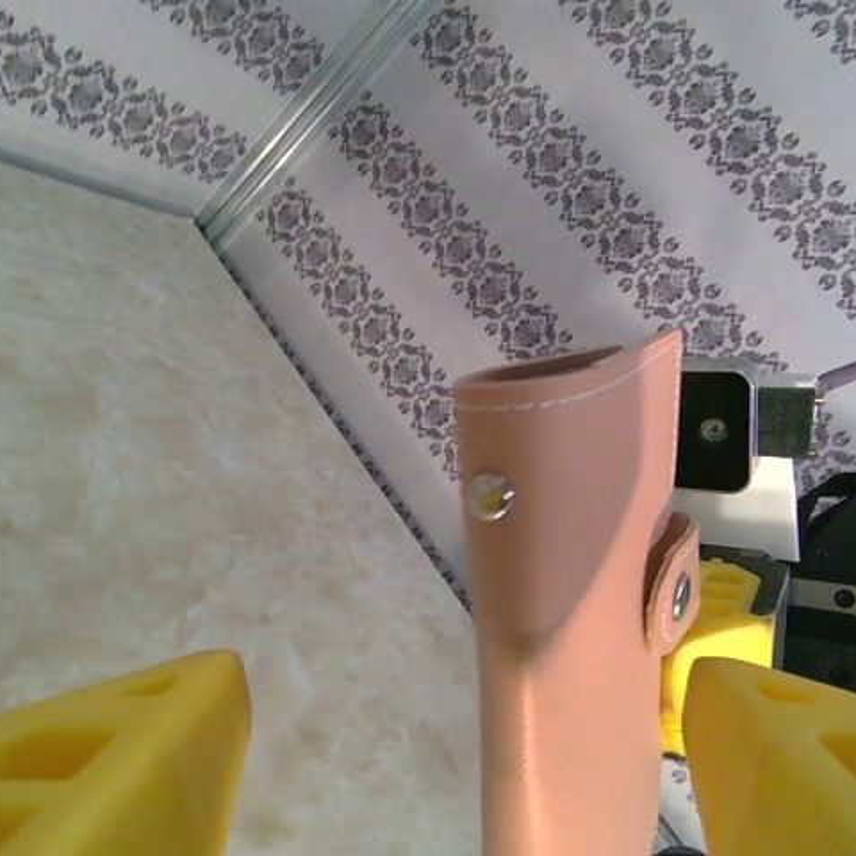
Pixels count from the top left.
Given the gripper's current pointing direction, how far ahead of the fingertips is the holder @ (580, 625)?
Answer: 0.020 m
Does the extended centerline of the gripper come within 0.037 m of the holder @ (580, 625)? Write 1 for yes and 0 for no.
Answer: 1
